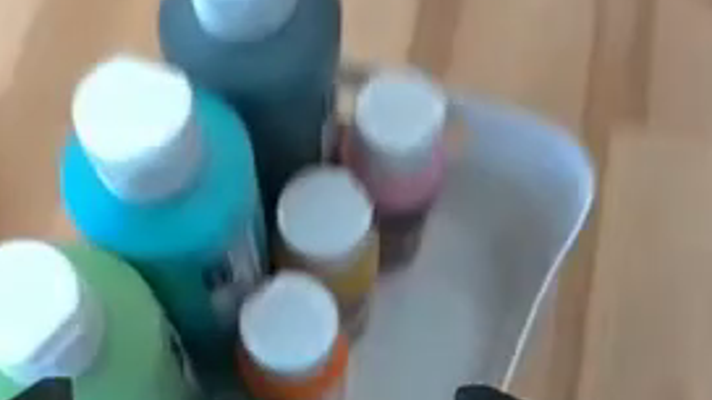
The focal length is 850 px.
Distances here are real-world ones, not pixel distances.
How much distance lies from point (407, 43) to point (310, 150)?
6.22 inches

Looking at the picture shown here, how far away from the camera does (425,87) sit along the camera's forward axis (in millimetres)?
262

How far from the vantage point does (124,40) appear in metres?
0.389

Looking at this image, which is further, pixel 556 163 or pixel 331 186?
pixel 556 163

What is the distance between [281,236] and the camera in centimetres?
24.2

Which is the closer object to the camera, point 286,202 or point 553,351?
point 286,202

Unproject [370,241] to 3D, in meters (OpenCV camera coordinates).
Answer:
(0.003, 0.012, 0.247)

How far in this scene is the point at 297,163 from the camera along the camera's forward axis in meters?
0.248

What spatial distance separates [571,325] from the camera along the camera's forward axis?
0.339m

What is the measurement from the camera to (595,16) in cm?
40.0

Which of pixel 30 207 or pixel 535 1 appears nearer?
pixel 30 207

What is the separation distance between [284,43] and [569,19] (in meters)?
0.212

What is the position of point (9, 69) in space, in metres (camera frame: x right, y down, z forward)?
(-0.162, -0.062, 0.380)

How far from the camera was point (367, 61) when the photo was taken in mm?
387

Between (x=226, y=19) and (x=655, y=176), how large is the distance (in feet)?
0.717

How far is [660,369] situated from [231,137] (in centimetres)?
20.5

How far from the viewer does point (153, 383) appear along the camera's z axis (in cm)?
18.9

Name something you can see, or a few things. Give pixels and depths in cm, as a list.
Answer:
- white plastic rectangular tray (498, 286): 34.2 cm
